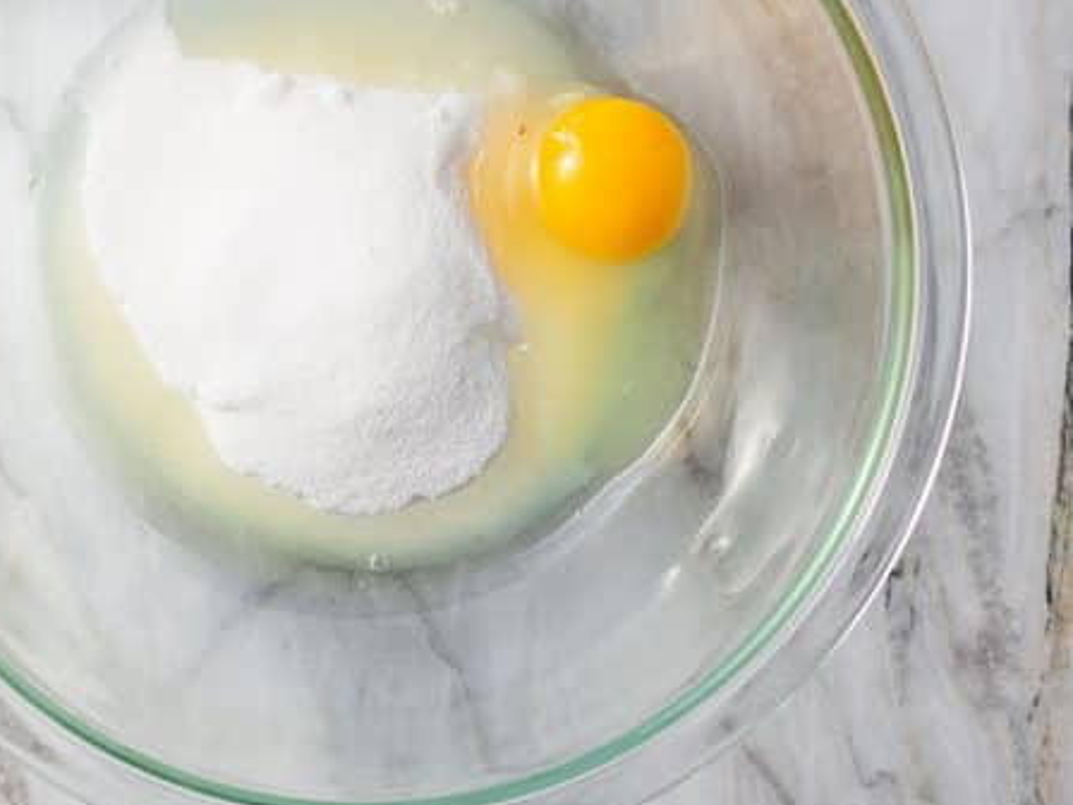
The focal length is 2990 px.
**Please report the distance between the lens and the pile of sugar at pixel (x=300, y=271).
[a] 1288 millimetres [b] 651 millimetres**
b

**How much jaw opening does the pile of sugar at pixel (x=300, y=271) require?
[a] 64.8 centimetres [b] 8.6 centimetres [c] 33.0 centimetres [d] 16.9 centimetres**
b

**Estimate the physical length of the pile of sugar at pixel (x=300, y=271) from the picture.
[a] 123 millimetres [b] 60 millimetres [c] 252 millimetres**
a

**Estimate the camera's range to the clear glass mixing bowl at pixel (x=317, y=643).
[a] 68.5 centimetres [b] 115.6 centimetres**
a

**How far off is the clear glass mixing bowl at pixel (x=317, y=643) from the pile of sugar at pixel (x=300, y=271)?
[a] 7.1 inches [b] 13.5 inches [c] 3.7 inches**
c

